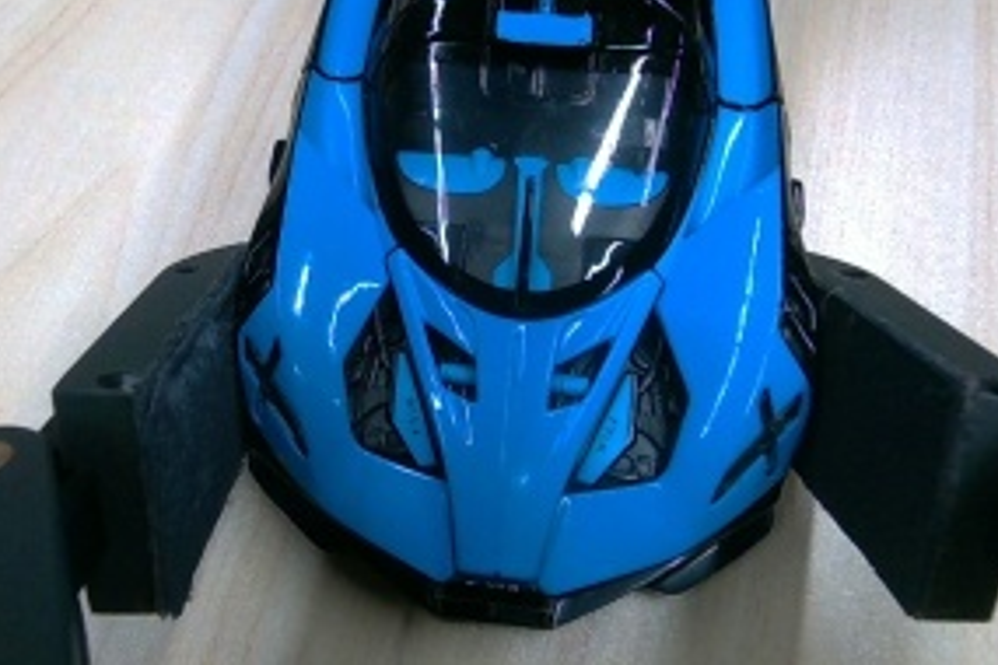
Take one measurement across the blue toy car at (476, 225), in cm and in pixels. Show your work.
Real size ≈ 6.0 cm
Opposite edges: (257, 225), (796, 225)
Apparent size = 796 − 257 = 539 px
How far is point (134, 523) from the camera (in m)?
0.065
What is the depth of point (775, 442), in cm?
7.6
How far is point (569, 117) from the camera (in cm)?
8.3
